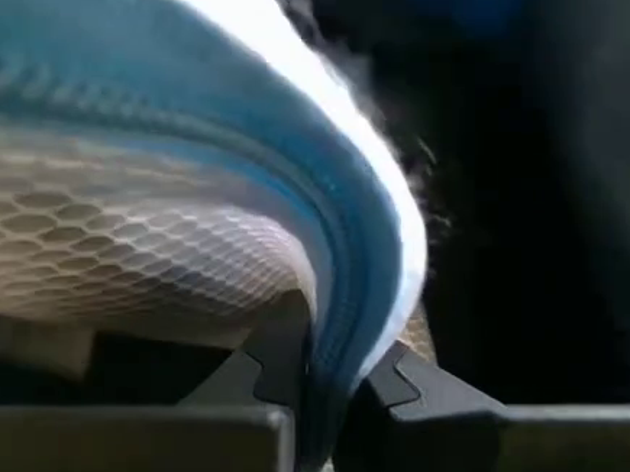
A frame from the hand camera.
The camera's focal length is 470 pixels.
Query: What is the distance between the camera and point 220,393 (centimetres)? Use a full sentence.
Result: The camera's distance to point 220,393 comes out to 6cm.
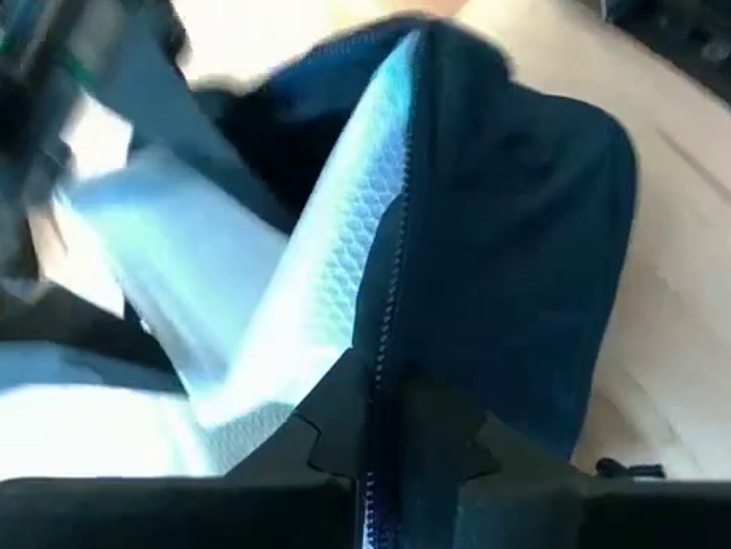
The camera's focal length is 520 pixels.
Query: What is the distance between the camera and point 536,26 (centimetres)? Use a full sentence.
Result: The camera's distance to point 536,26 comes out to 23cm.
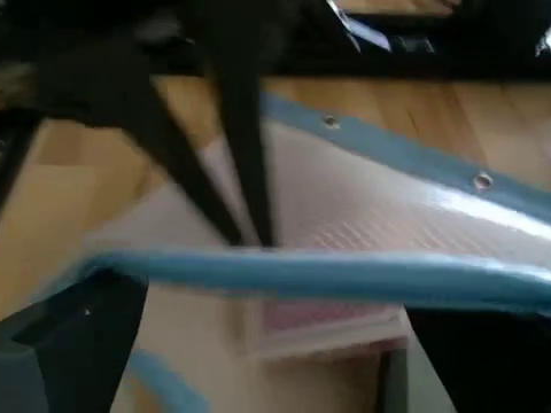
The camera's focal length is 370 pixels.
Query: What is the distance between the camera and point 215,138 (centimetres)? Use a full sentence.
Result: The camera's distance to point 215,138 comes out to 25cm.
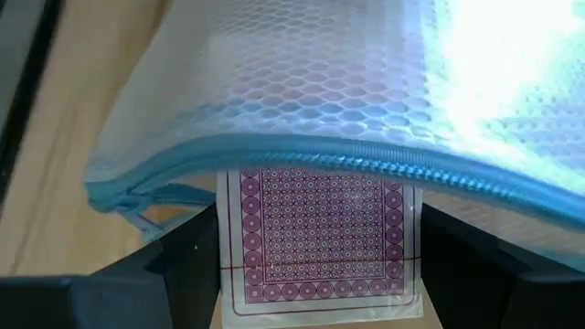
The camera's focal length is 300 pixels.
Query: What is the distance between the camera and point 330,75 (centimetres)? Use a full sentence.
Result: The camera's distance to point 330,75 comes out to 9cm.
